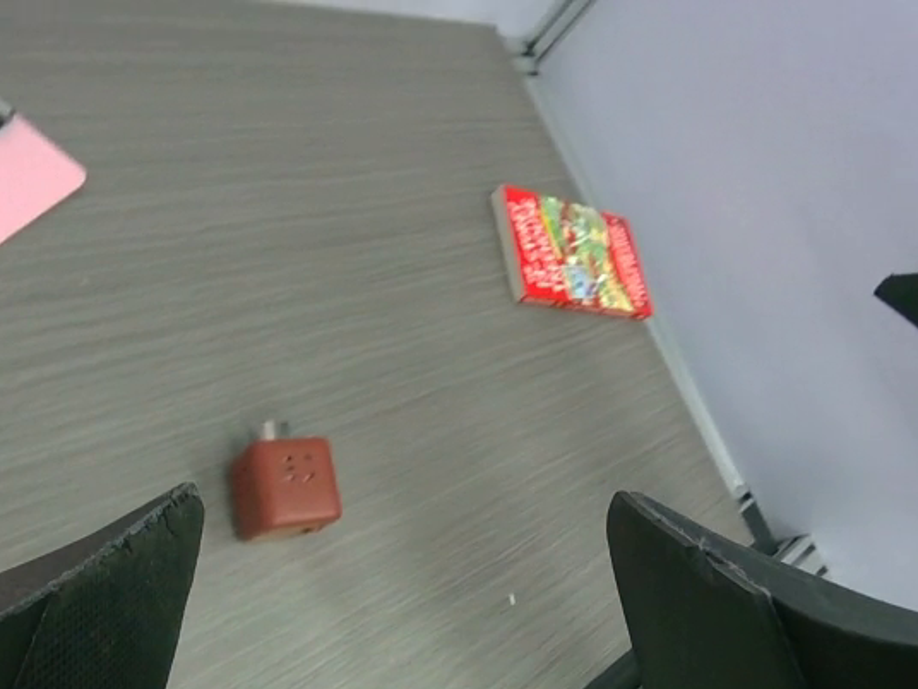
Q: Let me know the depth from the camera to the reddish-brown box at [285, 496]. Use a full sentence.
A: The distance between the lens and the reddish-brown box is 43 cm.
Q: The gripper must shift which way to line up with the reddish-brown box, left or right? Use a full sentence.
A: With the gripper as reference, the reddish-brown box sits to the left.
